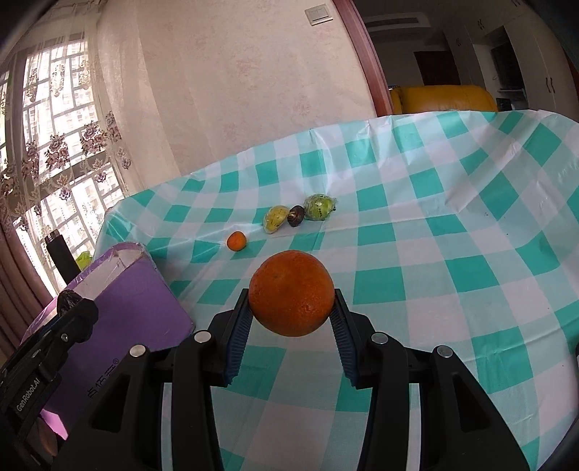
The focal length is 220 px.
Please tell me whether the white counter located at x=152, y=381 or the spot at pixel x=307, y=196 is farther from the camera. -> I can't answer that: there isn't a white counter in the photo.
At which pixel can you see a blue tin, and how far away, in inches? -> The camera can't see the blue tin from here.
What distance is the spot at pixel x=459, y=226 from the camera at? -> Approximately 10.5in
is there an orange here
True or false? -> True
